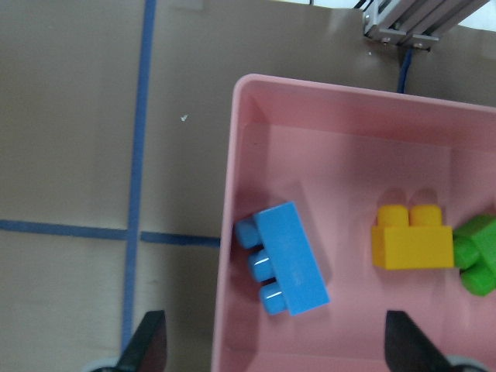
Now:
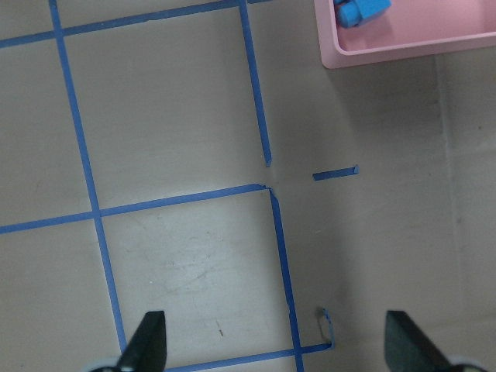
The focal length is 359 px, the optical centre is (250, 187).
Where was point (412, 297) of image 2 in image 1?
out of view
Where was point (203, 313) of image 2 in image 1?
out of view
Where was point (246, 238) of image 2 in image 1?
out of view
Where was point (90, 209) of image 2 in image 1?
out of view
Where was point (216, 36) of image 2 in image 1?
[86, 272]
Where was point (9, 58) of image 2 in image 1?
out of view
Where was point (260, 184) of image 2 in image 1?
out of view
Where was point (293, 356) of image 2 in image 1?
out of view
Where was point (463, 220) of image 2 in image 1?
out of view
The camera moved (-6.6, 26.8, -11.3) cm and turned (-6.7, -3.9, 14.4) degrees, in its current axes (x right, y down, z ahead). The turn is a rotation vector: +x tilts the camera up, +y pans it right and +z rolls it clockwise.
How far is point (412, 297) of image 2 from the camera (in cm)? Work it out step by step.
In image 1: out of view, so can't triangulate
Depth by eye ≈ 49.8 cm
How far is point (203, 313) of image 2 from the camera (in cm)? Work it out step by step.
In image 1: out of view, so can't triangulate
Depth by eye ≈ 49.8 cm
